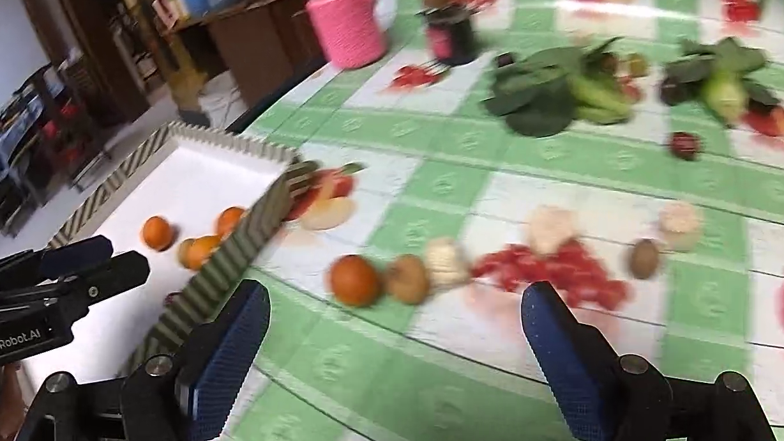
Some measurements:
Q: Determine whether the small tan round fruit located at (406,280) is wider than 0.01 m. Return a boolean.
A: true
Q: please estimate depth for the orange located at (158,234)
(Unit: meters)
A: 0.292
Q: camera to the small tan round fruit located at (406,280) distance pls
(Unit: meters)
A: 0.208
